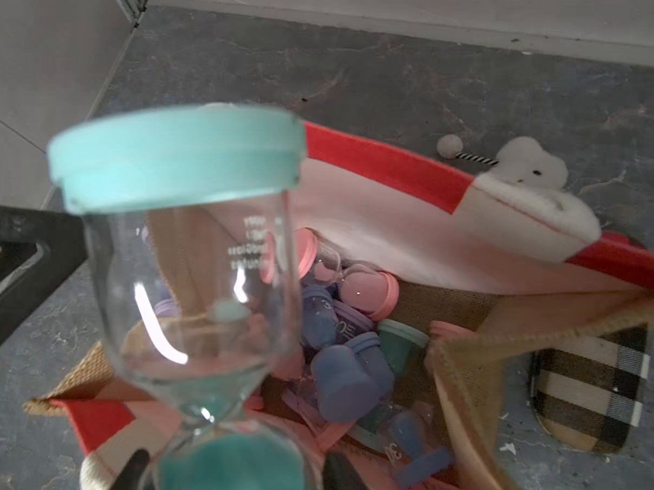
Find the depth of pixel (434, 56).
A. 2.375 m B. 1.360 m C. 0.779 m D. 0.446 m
D
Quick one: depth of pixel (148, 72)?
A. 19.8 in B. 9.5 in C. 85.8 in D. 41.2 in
A
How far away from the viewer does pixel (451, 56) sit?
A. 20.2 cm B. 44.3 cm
B
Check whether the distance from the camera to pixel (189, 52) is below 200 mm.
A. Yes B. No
B
